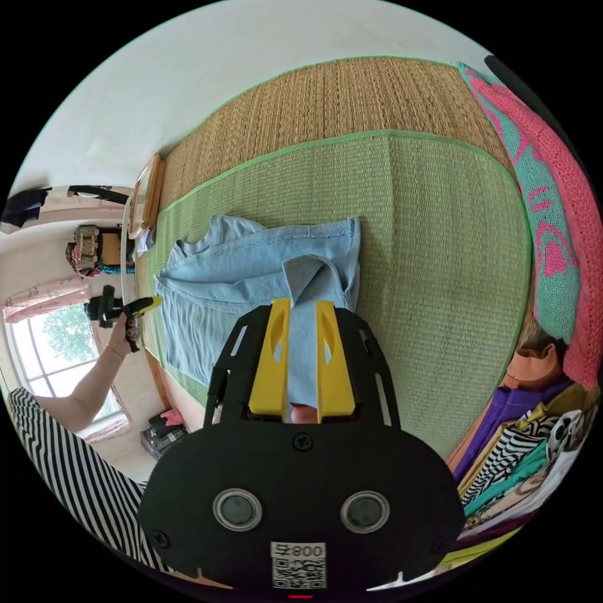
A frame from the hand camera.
> Range to point (343, 171)?
about 23.0 cm
> Tell me the distance between point (325, 291) and point (293, 243).
about 9.6 cm
> distance from camera to point (325, 291)?
about 26.8 cm
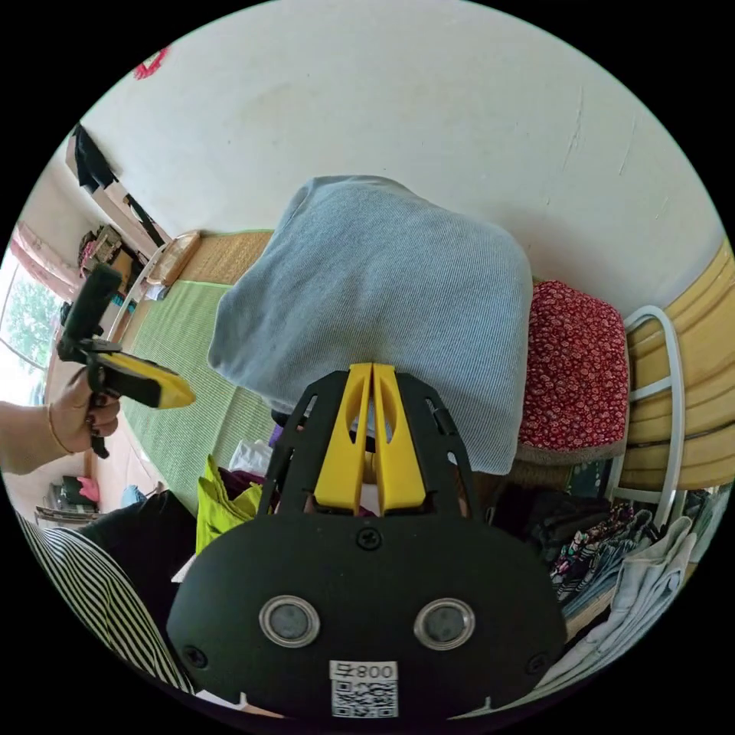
> Range to point (293, 547)?
about 4.2 cm
